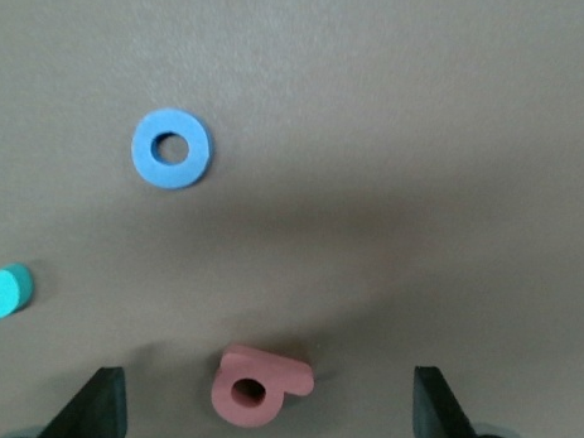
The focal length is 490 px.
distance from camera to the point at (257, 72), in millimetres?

157 mm.

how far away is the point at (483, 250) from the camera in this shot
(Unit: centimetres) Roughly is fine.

17 cm.

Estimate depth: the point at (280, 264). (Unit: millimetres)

167 mm.

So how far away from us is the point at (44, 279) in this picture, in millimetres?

166 mm.

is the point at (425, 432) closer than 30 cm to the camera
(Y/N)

Y.

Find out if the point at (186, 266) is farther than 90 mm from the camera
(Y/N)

Y.

